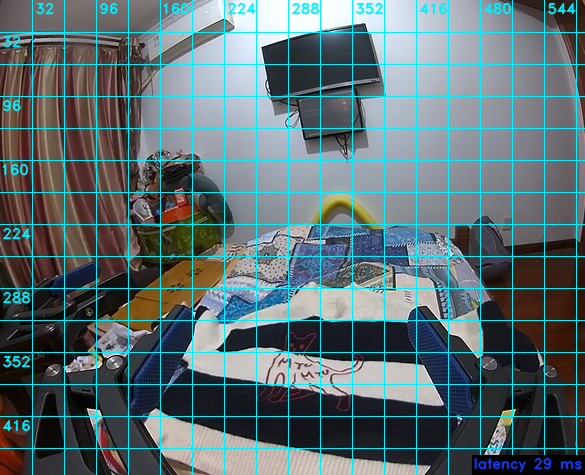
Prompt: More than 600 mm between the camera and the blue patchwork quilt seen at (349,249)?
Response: yes

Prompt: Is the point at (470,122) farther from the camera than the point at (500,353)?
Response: yes

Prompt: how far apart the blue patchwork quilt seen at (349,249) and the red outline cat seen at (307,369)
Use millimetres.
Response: 618 mm

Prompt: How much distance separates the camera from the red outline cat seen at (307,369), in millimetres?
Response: 349 mm

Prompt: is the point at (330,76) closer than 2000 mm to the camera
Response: yes

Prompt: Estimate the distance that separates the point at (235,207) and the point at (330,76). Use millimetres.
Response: 1213 mm

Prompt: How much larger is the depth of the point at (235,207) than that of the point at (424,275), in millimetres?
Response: 1366 mm

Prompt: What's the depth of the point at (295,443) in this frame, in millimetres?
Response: 204 mm

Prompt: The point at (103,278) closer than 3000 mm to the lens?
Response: yes

